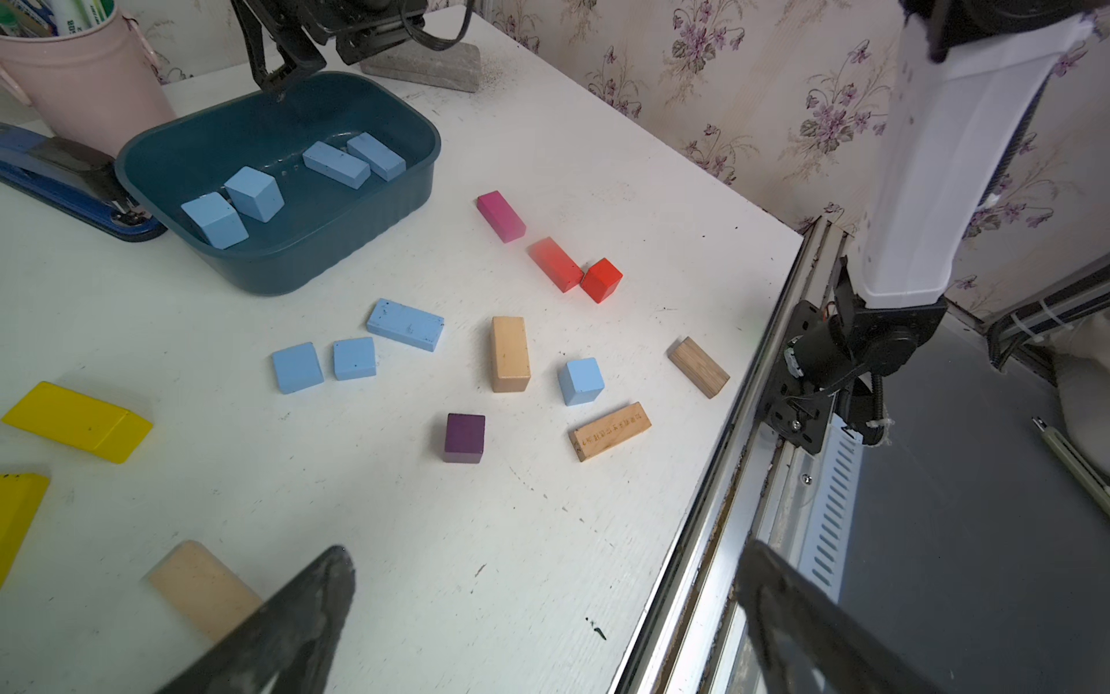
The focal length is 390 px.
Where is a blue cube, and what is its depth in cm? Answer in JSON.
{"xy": [580, 377], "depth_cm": 35.0}
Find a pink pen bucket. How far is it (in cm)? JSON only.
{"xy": [87, 78], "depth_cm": 30.6}
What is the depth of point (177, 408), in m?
0.288
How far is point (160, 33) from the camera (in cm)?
43.4
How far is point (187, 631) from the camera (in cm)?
23.4
